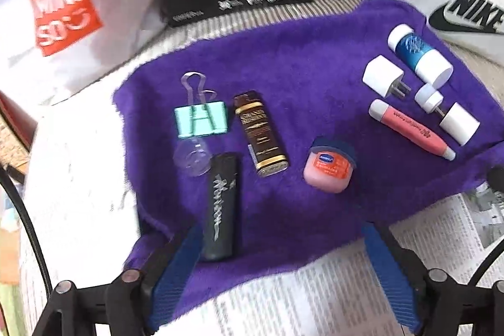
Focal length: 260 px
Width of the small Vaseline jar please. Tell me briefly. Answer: The small Vaseline jar: about 3.3 cm.
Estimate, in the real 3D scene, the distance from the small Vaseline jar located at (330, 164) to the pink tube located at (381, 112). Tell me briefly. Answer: Best guess: 7.6 cm.
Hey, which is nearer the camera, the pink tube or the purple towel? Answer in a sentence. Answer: The closer one is the pink tube.
